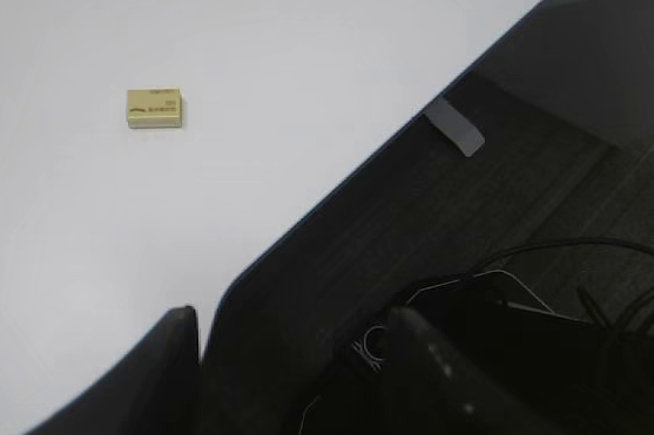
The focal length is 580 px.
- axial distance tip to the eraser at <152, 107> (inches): 9.5
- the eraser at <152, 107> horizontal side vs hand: left
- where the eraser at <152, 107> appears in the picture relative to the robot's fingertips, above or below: above
